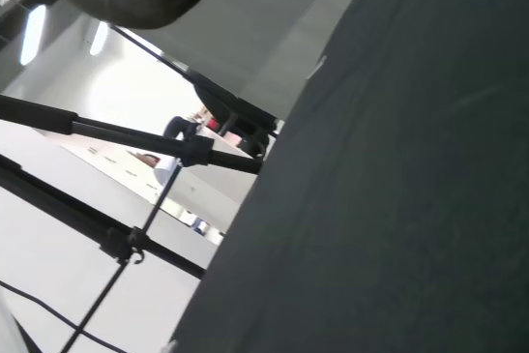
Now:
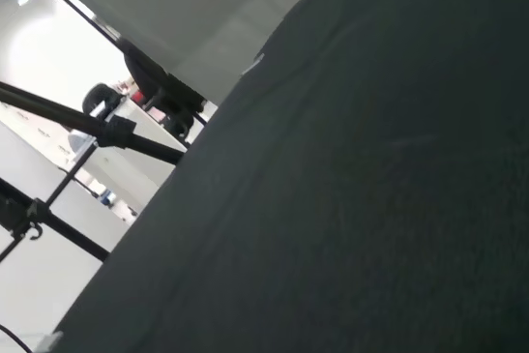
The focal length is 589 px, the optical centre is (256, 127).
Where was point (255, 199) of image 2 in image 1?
[337, 184]
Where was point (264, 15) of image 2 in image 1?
[322, 21]
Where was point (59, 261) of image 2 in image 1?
[163, 288]
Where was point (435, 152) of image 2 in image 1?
[501, 101]
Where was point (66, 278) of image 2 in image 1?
[171, 303]
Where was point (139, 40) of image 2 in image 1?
[204, 67]
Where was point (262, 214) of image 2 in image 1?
[345, 195]
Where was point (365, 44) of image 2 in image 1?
[422, 21]
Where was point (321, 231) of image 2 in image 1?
[402, 197]
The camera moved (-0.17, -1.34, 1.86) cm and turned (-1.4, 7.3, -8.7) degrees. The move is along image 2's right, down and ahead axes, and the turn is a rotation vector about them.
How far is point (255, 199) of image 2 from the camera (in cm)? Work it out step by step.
Same point in image 1: (337, 184)
Lens distortion: small
With the camera's turn undone = (337, 184) rotated by (1.4, -7.3, 8.7) degrees = (253, 175)
Parallax in y = 175 - 199 = -24 px
Pixels from centre = 175 - 127 = 48 px
Depth = (focal length × move down - pixels from centre × move ahead) / parallax = (589 × (-1.34) - 48 × 1.86) / (-24) = (-789.26 - 89.28) / (-24) = -878.54 / (-24) = 36.6 cm
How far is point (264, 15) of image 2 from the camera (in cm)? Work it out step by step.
Same point in image 1: (322, 21)
Lens distortion: small
With the camera's turn undone = (322, 21) rotated by (1.4, -7.3, 8.7) degrees = (263, 13)
Parallax in y = 13 - 15 = -2 px, too small to triangulate
Depth ≈ 167.9 cm
